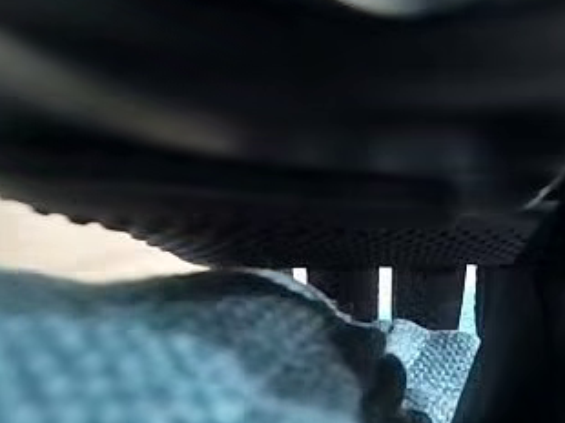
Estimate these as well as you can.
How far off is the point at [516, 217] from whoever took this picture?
Its depth is about 7.1 centimetres.
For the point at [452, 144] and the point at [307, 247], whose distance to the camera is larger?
The point at [307, 247], I'd say.
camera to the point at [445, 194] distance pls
That's 6.8 centimetres.
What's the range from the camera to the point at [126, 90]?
About 6.2 centimetres.
